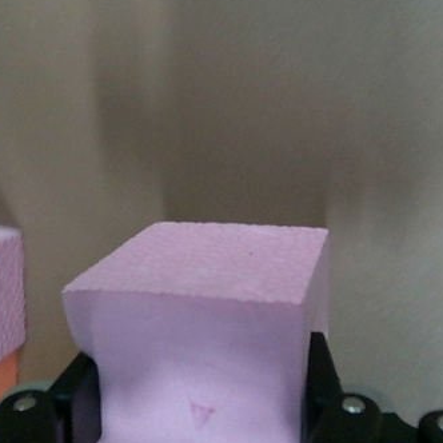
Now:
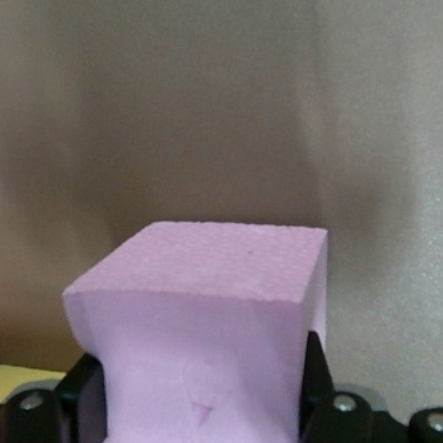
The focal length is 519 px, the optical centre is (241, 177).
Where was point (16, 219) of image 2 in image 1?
[43, 354]
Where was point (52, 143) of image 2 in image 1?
hidden
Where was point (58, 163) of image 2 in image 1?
hidden
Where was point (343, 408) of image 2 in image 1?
on the gripper
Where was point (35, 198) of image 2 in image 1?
[58, 343]
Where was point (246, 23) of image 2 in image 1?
hidden
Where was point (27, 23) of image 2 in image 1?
[65, 225]
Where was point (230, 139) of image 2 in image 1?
hidden
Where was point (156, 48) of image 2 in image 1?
hidden
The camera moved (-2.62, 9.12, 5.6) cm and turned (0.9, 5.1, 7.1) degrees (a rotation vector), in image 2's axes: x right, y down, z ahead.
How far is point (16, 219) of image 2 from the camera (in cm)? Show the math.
Match in image 1: (43, 354)
Lens distortion: small
With the camera's turn undone = (43, 354) rotated by (-0.9, -5.1, -7.1) degrees = (12, 397)
Parallax in y = 397 - 219 = 178 px
Pixels from centre = 397 - 177 = 220 px
Depth = (focal length * move down - pixels from centre * move ahead) / parallax = (519 * 9.12 - 220 * 5.6) / 178 = (4733.28 - 1232) / 178 = 3501.28 / 178 = 19.7 cm
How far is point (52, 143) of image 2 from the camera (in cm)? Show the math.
Match in image 1: hidden, so can't triangulate
Depth by eye ~ 18.6 cm
